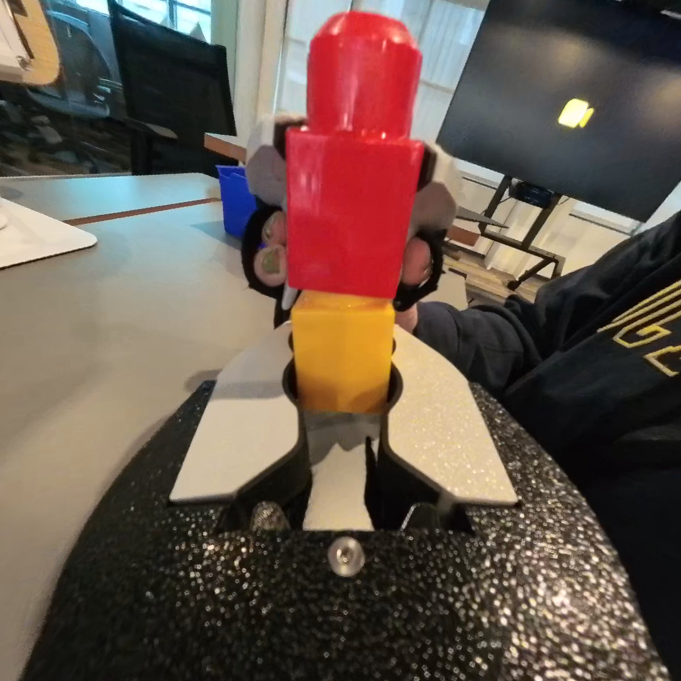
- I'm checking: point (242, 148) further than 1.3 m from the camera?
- No.
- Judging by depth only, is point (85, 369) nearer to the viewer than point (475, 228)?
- Yes.
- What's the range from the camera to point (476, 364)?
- Around 0.302 m.
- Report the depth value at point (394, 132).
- About 0.070 m.
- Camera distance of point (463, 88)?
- It's roughly 2.180 m from the lens.
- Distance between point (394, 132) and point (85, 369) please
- Around 0.285 m.
